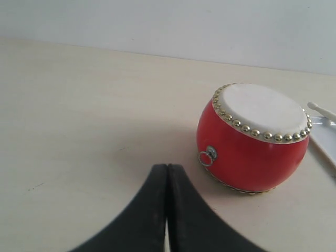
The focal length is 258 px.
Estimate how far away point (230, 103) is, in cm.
31.4
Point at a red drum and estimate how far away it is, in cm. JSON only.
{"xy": [253, 142], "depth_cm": 28.4}
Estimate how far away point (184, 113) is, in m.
0.477
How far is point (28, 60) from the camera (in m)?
0.560
